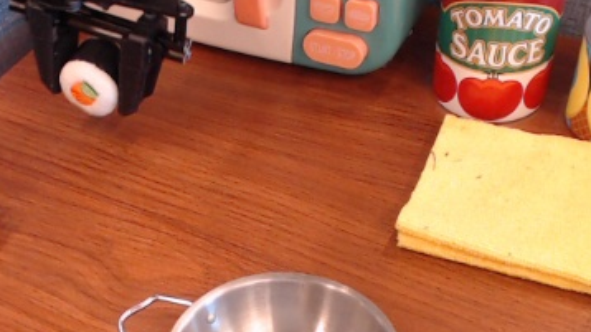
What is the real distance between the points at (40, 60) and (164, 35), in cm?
7.2
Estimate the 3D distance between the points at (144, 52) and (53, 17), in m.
0.05
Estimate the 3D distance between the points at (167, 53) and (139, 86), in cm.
2.3
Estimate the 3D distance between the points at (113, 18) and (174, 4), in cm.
3.8
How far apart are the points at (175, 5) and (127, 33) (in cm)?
3.1
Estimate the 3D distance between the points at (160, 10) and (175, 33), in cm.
1.5
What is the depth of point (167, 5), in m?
0.50
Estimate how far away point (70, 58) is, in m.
0.55
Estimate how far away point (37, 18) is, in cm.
51.9
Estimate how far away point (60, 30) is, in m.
0.53
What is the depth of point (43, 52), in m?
0.53
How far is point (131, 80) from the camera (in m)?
0.52
